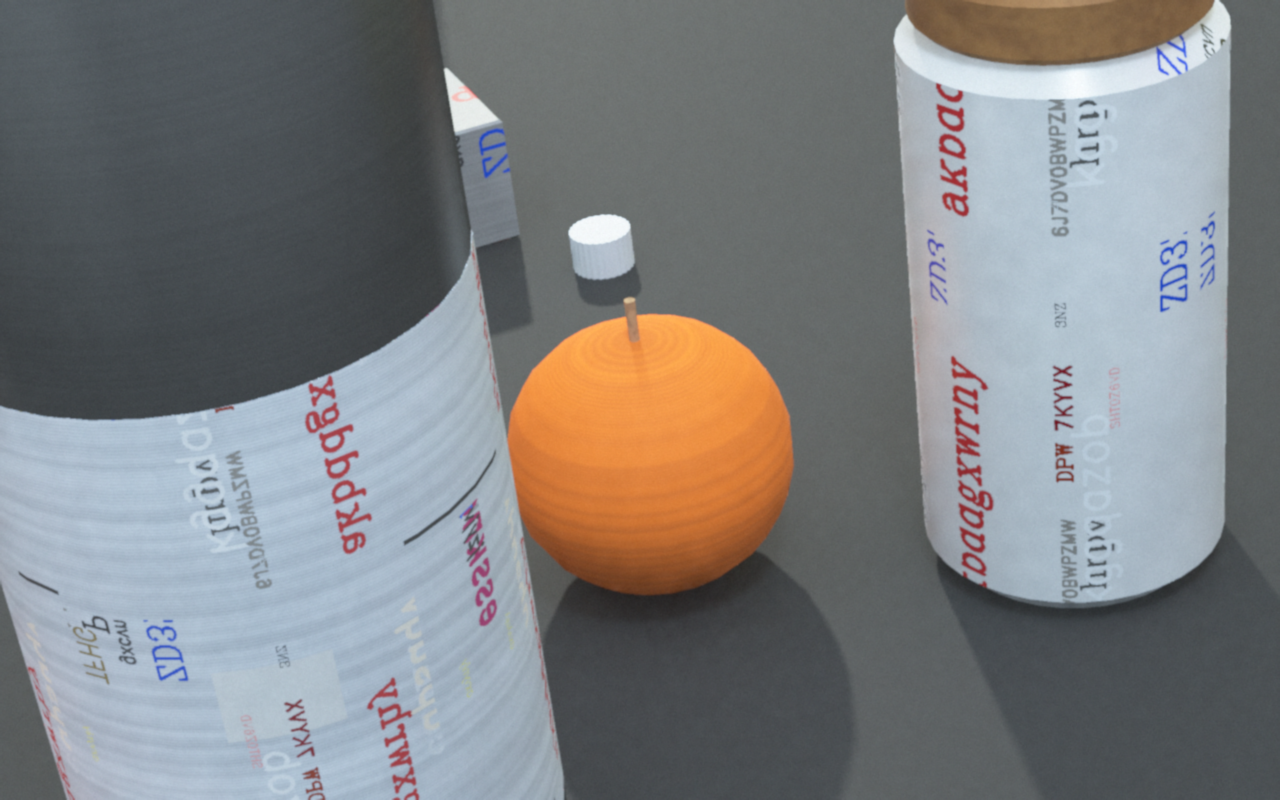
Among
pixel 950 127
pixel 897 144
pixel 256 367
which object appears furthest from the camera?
pixel 897 144

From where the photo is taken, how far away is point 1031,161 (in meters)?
0.487

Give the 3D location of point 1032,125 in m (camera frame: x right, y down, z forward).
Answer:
(0.077, -0.054, 0.482)

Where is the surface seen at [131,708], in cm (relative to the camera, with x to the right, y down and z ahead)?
(-8.1, 4.9, 39.0)

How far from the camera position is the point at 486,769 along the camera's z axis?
41.5 cm

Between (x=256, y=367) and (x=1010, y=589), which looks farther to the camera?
(x=1010, y=589)

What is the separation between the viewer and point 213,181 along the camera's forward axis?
34.1cm

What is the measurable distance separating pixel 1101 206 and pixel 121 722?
0.721 ft

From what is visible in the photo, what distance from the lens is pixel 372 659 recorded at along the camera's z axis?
1.275 ft

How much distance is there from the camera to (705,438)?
536 millimetres

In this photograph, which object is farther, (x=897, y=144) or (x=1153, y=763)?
(x=897, y=144)

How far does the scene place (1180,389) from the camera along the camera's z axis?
20.44 inches

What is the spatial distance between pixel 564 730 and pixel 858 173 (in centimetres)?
26.9

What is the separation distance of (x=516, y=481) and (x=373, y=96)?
0.211m

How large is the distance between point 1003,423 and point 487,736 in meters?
0.159

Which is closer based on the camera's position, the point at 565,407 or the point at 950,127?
the point at 950,127

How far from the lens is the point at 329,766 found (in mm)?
394

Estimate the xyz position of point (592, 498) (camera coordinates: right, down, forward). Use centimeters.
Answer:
(-1.0, 2.2, 53.8)

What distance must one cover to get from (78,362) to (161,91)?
0.045m

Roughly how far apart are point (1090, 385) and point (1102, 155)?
5.3cm

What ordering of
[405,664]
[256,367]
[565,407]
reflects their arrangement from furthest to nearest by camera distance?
[565,407] → [405,664] → [256,367]

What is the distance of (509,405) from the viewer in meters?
0.652

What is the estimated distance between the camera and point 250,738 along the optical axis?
0.389 m
